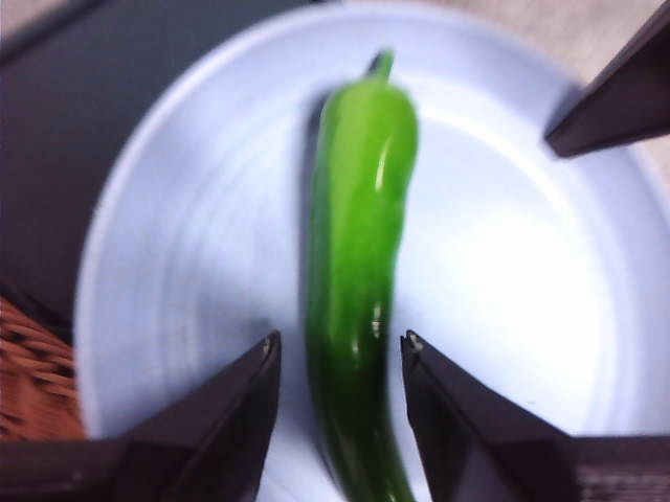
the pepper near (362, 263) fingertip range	2.6 centimetres
